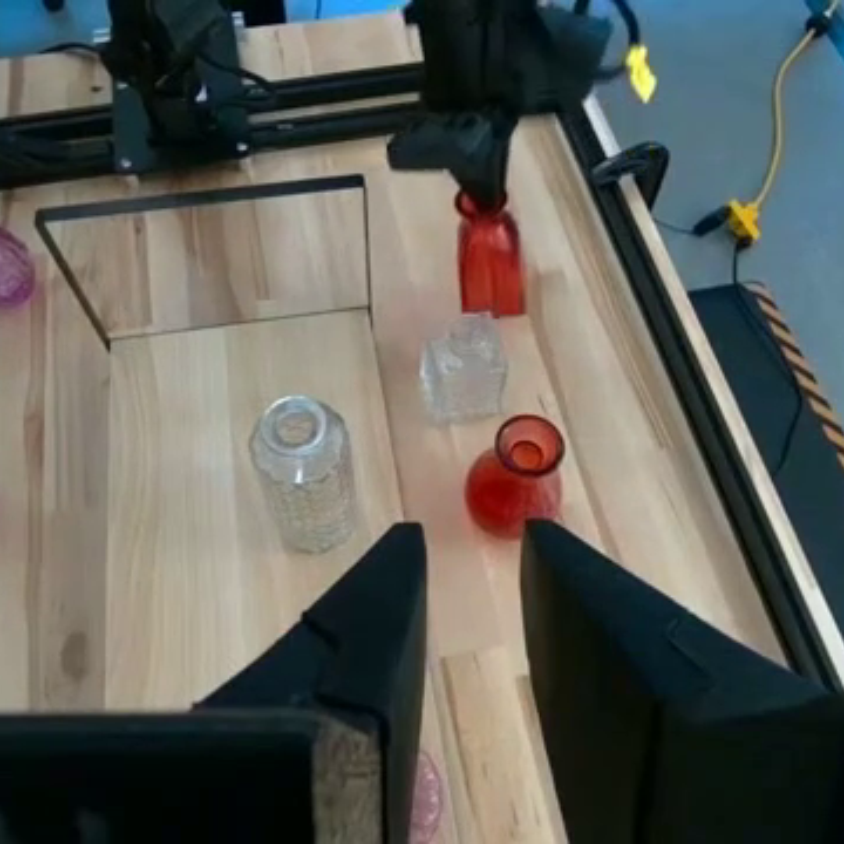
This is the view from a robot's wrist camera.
The picture puts the red vase located at (514, 491) at a depth of 492 millimeters.
The side-to-side move that centers the gripper on the red vase located at (514, 491) is 62 millimeters right.
